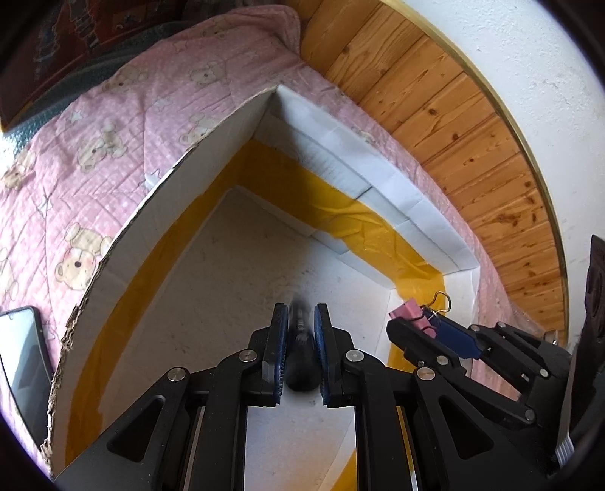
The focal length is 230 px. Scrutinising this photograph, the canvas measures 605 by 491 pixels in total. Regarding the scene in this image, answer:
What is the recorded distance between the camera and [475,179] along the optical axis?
364 millimetres

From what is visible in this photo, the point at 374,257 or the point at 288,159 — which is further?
the point at 374,257

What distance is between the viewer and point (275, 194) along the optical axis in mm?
196

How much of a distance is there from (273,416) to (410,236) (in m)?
0.193

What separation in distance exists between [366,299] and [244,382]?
0.199 m

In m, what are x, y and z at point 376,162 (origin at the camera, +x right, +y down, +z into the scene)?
(0.049, -0.055, 0.134)

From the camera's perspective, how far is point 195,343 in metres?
0.160

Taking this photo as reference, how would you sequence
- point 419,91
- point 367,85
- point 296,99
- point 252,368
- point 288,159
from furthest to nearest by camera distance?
1. point 367,85
2. point 419,91
3. point 288,159
4. point 296,99
5. point 252,368

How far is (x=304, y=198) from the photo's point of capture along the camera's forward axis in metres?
0.187

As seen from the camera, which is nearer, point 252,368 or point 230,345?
point 252,368

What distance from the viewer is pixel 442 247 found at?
17.0cm

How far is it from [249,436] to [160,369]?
0.094 meters

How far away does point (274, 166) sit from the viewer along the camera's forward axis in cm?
16.9

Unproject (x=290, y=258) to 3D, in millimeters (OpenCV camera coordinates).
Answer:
(-8, 7, 219)

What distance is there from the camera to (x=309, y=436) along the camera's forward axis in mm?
170

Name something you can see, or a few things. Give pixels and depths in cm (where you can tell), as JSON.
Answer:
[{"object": "white foam box", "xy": [241, 124], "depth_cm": 11.0}, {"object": "dark phone", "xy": [22, 369]}, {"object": "clip", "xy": [414, 317], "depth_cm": 13.0}]

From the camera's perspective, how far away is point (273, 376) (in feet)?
0.239

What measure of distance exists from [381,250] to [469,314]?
0.334 feet
